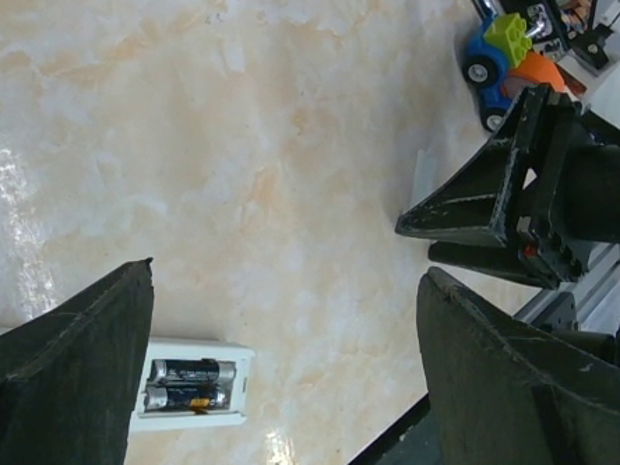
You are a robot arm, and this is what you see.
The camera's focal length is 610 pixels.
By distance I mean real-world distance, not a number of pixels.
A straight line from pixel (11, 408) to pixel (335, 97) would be 12.1 in long.
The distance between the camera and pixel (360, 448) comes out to 15.1 in.
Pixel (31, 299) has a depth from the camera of 8.7 in.
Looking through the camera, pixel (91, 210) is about 9.4 in away.
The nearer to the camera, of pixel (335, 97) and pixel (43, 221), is pixel (43, 221).
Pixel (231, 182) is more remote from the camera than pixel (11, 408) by 8.8 in.
